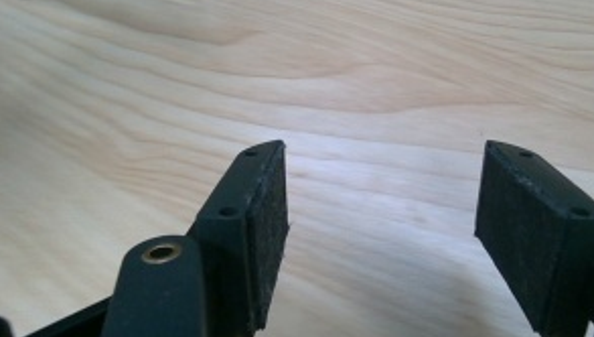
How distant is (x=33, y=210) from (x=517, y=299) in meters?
0.165

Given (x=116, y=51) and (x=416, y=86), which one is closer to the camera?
(x=416, y=86)

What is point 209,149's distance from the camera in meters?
0.167

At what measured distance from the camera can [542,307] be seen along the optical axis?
0.240ft

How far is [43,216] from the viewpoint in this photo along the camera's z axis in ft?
0.554

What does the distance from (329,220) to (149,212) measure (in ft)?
0.210

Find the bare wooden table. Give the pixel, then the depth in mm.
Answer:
[528, 39], 159 mm

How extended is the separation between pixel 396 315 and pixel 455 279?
0.020 m

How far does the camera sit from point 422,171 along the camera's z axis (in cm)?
14.3

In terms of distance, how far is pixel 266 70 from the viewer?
0.180 m

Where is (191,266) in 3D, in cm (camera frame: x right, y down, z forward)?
(-1.5, 1.4, 6.7)

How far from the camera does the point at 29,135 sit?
19.1 cm

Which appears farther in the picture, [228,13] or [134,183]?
[228,13]

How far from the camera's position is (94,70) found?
203 millimetres

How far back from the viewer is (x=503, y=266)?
88 millimetres

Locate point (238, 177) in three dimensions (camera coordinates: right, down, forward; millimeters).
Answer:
(-11, 2, 88)

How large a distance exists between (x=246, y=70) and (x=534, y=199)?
0.132 m

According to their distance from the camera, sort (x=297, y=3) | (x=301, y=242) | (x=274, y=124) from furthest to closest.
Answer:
(x=297, y=3)
(x=274, y=124)
(x=301, y=242)
